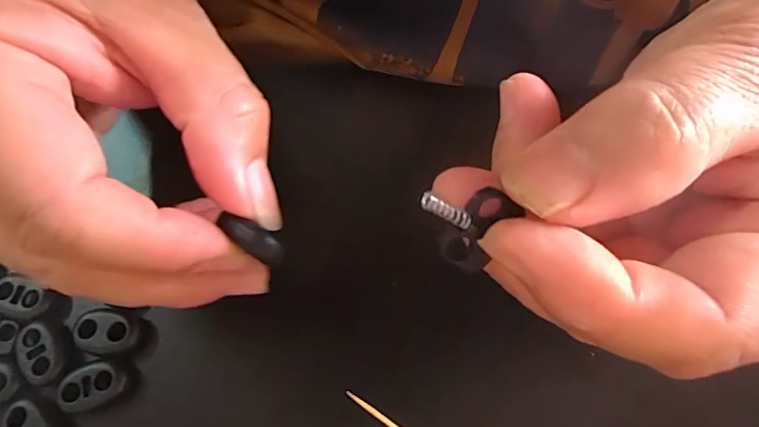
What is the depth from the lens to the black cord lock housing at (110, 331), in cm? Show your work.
Opposite edges: (72, 331), (140, 331)
Real span parallel to the image plane ≈ 2.2 cm
Apparent span = 140 - 72 = 68 px
Focal length ≈ 500 px
Depth = focal length * real span / apparent span = 500 * 2.2 / 68 = 16.2 cm
